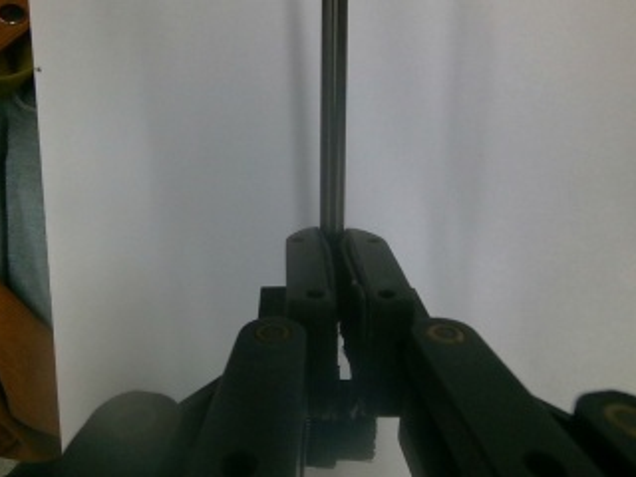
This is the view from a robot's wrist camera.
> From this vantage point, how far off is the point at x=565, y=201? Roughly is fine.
16 cm or so.
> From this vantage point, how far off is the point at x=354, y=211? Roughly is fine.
17 cm or so.
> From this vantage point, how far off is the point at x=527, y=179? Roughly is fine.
16 cm or so.
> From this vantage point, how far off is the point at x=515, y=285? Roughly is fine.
16 cm or so.
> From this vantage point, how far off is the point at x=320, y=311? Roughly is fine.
8 cm or so.
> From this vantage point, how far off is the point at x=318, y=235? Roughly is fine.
12 cm or so.
